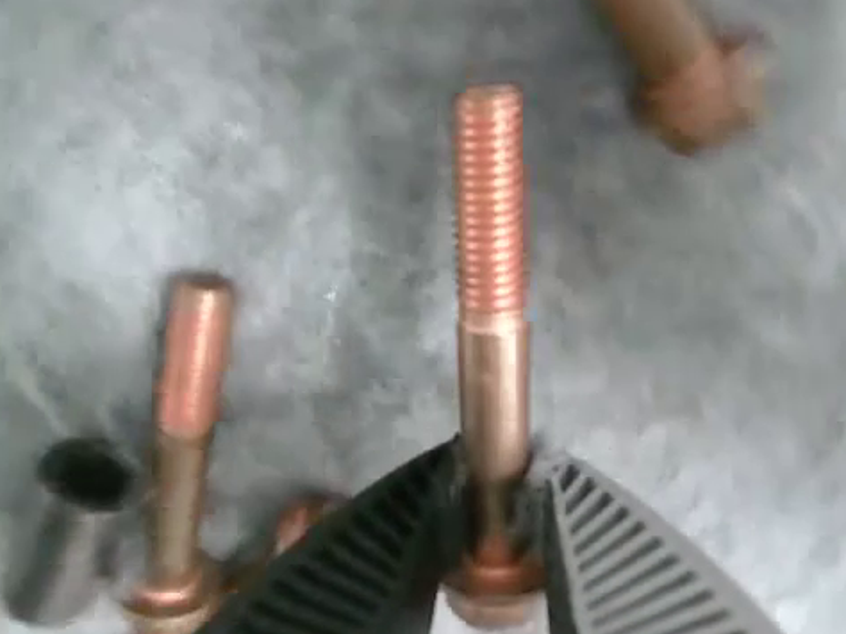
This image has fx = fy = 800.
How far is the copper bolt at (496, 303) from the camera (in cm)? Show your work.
Actual size ≈ 7.2 cm
Edge pixels: (496, 86), (496, 599)
Size in the image = 599 - 86 = 513 px
Distance = focal length * actual size / size in the image = 800 * 7.2 / 513 = 11.2 cm
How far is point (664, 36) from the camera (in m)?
0.107
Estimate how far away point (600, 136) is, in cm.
12.2
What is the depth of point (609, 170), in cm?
12.5
